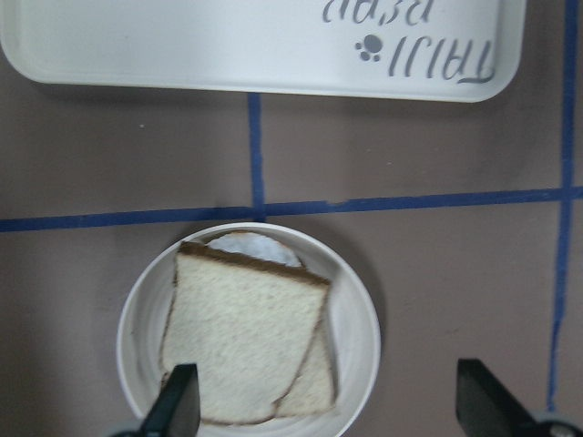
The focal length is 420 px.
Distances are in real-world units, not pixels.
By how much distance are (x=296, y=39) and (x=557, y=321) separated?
1.014 feet

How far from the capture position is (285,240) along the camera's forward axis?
1.067ft

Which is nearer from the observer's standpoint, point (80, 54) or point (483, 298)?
point (80, 54)

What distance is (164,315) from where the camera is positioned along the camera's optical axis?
338mm

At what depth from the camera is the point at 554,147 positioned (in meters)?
0.331

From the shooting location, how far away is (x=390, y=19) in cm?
31.5

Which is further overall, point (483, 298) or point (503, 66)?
point (483, 298)

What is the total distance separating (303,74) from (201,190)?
0.390 ft

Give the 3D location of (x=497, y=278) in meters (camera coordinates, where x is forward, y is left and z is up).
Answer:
(0.344, -0.166, -0.048)

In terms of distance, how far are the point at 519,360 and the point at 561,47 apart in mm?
252

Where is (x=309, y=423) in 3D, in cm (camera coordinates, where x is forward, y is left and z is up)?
(34.8, -1.3, -16.9)

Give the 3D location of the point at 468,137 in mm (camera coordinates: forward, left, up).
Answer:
(329, -136, 63)

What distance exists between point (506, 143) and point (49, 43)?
356mm

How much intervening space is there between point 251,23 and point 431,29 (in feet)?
0.439

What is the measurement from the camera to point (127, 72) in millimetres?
317

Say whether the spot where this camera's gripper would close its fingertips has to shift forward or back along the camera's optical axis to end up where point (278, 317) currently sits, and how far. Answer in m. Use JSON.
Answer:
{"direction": "forward", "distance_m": 0.140}

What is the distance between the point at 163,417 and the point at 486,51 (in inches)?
12.90

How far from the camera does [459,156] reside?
331mm

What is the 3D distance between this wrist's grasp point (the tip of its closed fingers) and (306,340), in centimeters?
14.8

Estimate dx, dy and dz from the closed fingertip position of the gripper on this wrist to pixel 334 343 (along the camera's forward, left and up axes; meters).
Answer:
(0.187, -0.022, -0.045)

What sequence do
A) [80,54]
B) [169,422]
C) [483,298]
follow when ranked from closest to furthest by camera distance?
[169,422] → [80,54] → [483,298]

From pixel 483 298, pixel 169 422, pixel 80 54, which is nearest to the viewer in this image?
pixel 169 422

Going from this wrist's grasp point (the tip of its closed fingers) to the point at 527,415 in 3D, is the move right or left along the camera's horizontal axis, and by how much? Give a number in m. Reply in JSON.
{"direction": "right", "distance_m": 0.051}

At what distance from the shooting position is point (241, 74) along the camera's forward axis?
1.042ft

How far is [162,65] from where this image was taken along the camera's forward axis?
317 mm

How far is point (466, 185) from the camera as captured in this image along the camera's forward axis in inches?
13.14

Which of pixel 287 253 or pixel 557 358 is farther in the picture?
pixel 557 358
